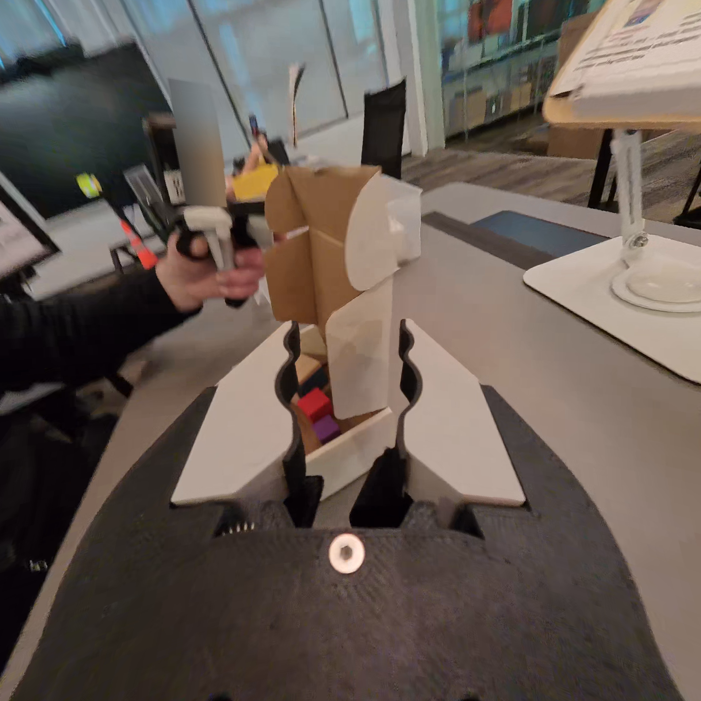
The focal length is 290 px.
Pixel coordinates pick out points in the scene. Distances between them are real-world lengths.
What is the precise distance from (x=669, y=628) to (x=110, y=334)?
1.902ft

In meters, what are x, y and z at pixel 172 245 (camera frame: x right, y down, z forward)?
(-0.206, -0.122, 0.340)

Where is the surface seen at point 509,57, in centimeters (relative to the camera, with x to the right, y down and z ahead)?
(223.3, -411.4, 413.0)

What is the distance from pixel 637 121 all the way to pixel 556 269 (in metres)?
0.158

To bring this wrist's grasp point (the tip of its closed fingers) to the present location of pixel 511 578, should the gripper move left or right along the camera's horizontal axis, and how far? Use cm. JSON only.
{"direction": "right", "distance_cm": 2.5}

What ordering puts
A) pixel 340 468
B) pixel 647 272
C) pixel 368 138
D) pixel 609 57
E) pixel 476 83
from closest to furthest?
pixel 340 468 → pixel 609 57 → pixel 647 272 → pixel 368 138 → pixel 476 83

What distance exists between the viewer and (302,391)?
29.3 cm

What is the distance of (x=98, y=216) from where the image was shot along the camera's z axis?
360.7cm

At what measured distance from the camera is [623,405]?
0.729 ft

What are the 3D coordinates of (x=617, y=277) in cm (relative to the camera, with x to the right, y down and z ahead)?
(28.7, -7.9, 31.6)

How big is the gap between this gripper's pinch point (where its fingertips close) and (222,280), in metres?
0.262

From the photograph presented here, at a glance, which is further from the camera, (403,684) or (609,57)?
(609,57)

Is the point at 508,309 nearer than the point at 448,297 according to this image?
Yes

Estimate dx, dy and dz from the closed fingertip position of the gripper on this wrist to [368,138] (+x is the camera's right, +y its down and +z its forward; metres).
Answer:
(0.098, -1.167, 1.490)

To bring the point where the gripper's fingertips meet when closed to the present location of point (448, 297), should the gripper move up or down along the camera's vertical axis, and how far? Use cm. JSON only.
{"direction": "up", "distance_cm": 5.6}

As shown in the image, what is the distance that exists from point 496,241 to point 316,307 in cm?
38.9

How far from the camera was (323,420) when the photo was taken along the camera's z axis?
0.265m

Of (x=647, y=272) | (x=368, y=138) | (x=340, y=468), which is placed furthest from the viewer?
(x=368, y=138)

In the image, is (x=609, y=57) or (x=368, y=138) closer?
(x=609, y=57)

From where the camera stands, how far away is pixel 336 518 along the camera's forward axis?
8.67 inches

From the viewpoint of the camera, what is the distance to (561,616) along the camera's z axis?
43 mm

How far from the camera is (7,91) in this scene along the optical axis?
244.5 cm

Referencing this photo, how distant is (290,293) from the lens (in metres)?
0.207

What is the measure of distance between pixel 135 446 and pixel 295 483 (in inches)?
14.58

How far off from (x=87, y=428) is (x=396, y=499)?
1.792ft

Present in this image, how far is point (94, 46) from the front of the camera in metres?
3.261

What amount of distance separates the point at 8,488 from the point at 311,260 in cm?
39.1
